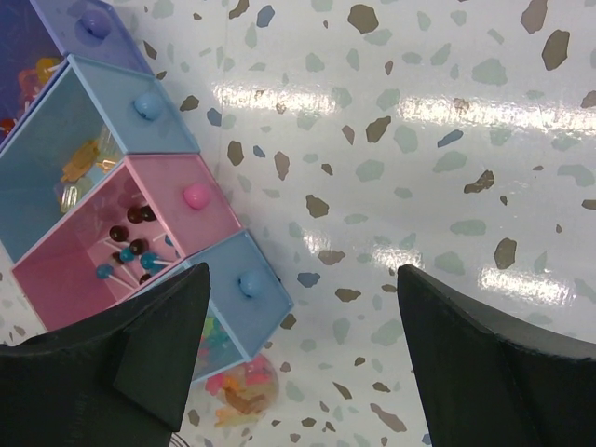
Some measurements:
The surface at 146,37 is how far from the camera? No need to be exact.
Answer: Close to 30cm.
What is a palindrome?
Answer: A palindrome is a word or phrase that reads the same forwards and backwards.
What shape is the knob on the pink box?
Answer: round, like a ball
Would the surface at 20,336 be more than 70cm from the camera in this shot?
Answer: Nope.
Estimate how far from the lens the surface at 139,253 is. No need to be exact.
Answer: Approximately 32cm.
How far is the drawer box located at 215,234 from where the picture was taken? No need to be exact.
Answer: Roughly 26cm from the viewpoint.
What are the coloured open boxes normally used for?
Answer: storing small items
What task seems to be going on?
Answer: sorting small items into boxes
